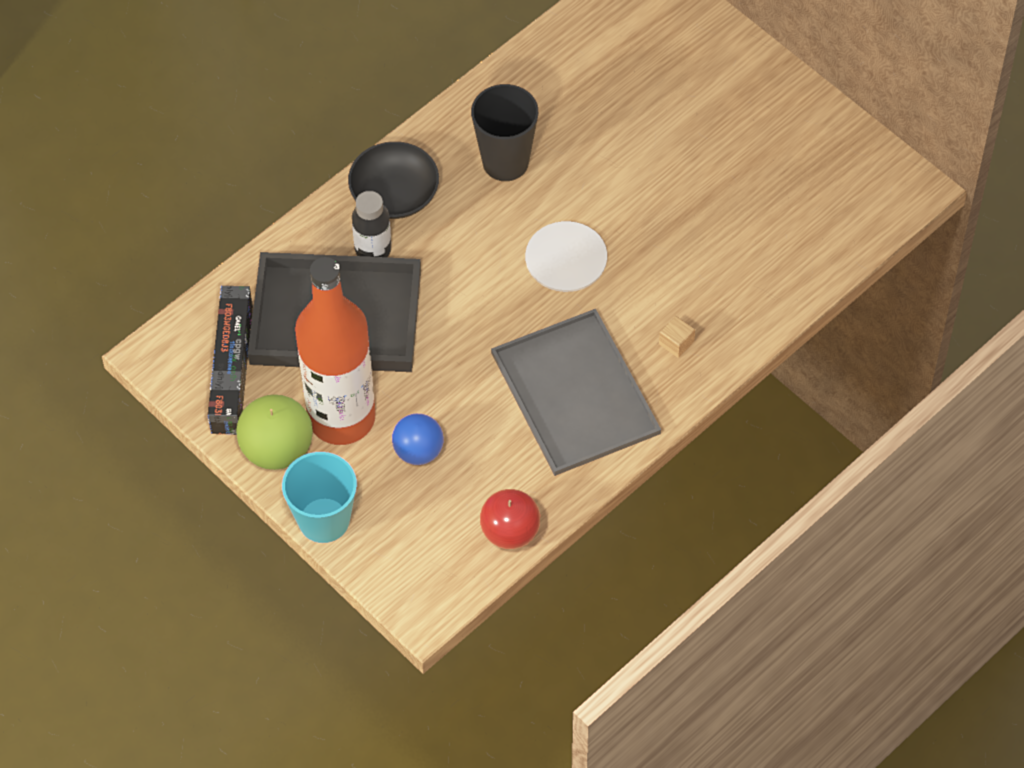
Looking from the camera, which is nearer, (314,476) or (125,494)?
(314,476)

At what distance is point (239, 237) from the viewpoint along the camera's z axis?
14.112 ft

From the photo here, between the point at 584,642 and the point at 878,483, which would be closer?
the point at 878,483

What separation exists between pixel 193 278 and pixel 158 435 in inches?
10.22

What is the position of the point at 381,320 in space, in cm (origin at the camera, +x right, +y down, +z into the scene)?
(-14.8, -7.2, 338.4)

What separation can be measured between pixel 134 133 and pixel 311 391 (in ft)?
4.187

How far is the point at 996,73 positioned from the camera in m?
3.266

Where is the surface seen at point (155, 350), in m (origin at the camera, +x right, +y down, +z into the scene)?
(-0.402, -0.038, 3.370)

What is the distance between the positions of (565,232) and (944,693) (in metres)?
0.886

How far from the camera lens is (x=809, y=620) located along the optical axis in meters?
3.175

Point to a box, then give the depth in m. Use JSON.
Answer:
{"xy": [230, 359], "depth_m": 3.313}

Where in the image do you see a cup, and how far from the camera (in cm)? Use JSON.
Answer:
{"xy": [320, 495], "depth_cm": 326.3}

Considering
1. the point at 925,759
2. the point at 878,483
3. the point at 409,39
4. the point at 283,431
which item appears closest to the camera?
the point at 878,483

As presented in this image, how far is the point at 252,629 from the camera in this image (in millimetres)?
3984

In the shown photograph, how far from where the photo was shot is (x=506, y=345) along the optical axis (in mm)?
3357

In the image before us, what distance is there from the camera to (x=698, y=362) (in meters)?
3.356

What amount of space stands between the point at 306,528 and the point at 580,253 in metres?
0.478

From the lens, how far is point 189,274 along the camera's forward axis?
4270 millimetres

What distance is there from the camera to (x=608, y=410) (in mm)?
3322
